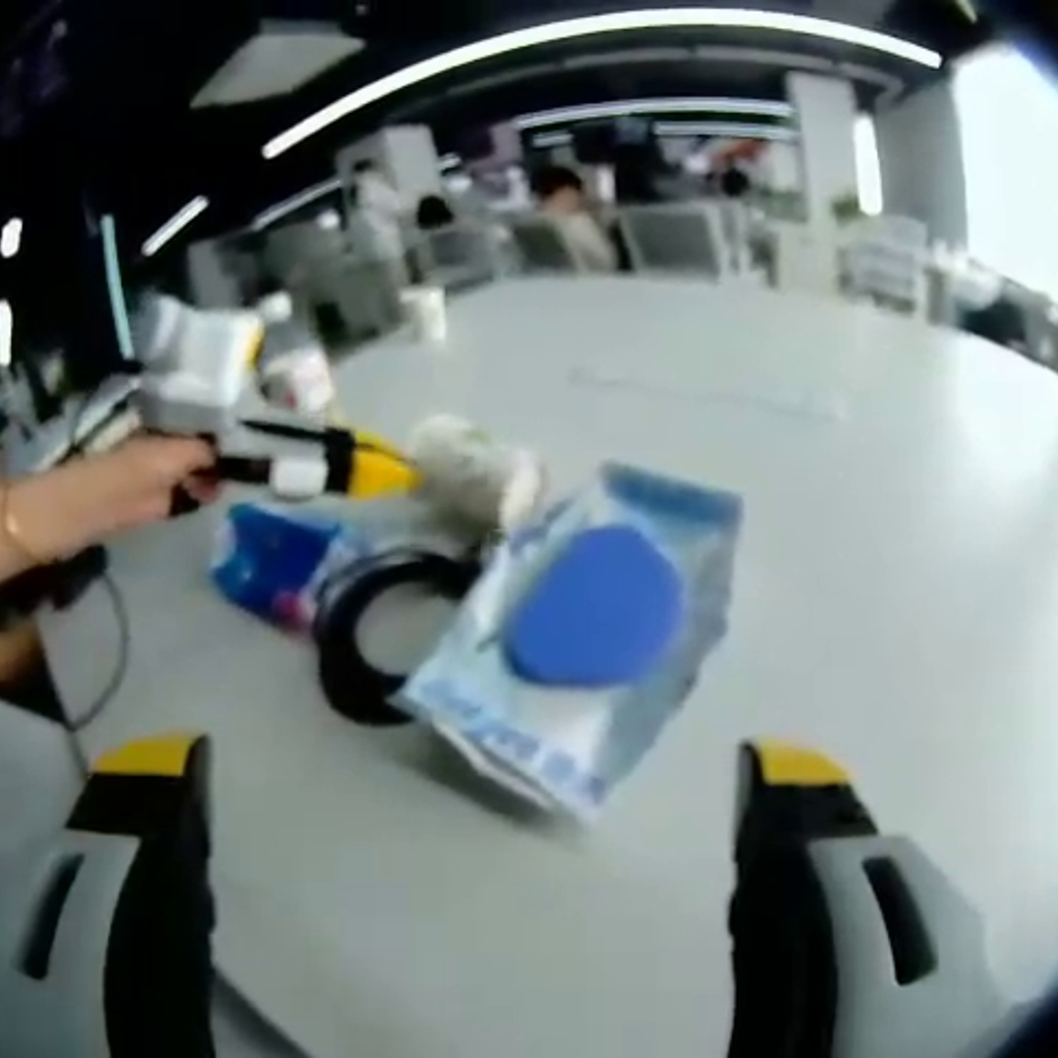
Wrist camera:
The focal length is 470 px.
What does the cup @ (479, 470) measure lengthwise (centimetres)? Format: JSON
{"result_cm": 9.4}
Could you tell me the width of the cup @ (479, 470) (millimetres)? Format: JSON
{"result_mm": 56}
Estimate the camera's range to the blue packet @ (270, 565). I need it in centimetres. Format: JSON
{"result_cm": 33.0}
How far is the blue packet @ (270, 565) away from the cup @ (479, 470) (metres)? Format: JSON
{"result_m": 0.172}
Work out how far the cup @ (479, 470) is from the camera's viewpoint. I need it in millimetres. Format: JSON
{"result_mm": 291}
